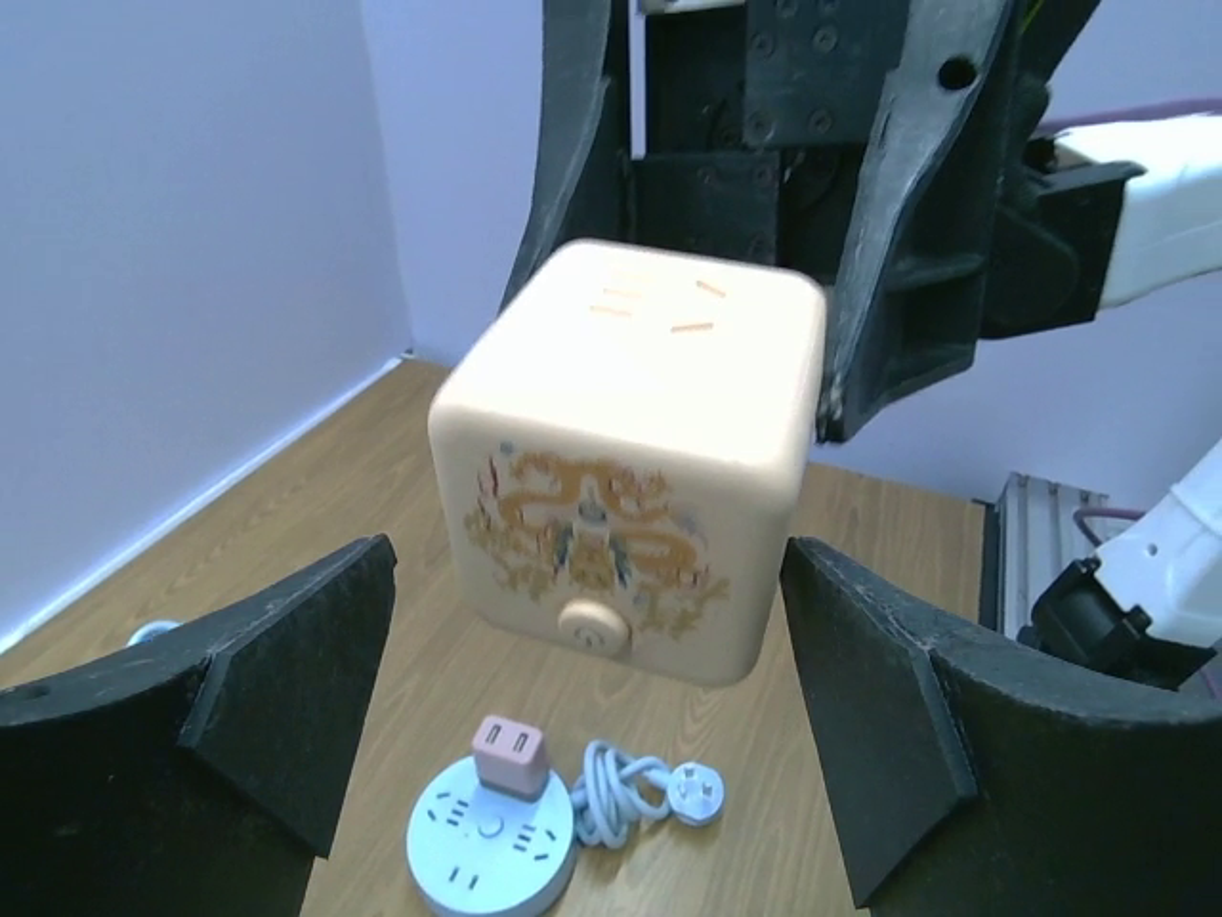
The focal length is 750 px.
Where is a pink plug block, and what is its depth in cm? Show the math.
Position in the image: (510, 753)
Opposite edges: (473, 746), (548, 768)
Size in pixels = √((548 − 473)² + (768 − 746)²) = 78 px
Physical size ≈ 4.9 cm
Distance from the camera = focal length × physical size / size in pixels = 750 × 4.9 / 78 = 47.1 cm
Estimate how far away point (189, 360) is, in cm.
69.2
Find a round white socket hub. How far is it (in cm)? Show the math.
Position in the image: (489, 854)
Opposite edges: (407, 836), (573, 836)
Size in pixels = 573 − 407 = 166 px
Physical size ≈ 10.0 cm
Distance from the camera = focal length × physical size / size in pixels = 750 × 10.0 / 166 = 45.2 cm
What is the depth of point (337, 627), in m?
0.122
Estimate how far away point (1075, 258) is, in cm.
26.0
